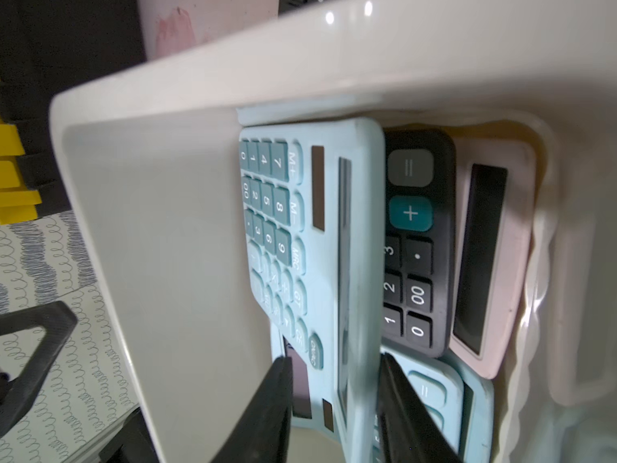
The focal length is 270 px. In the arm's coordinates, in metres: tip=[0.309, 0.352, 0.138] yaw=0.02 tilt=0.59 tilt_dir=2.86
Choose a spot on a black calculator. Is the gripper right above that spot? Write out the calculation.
Black calculator: pixel (417, 247)
Spot straight below the gripper: (403, 276)
Error right in the image ≈ 0.006 m
Error up in the image ≈ 0.019 m
Image right, in the arm's axes = (cos(yaw), sin(yaw)) = (cos(0.02), sin(0.02)) = (1.000, 0.020)
Image up, in the arm's axes = (-sin(yaw), cos(yaw)) = (-0.020, 1.000)
Move = error right * image right + error up * image up = 0.006 * (1.000, 0.020) + 0.019 * (-0.020, 1.000) = (0.006, 0.019) m
Goal = tip + move = (0.309, 0.352) + (0.006, 0.019) = (0.315, 0.371) m
Length of the move = sqrt(0.006^2 + 0.019^2) = 0.01992 m
Lined up (within 0.02 m)? 0.01992 < 0.02, so yes
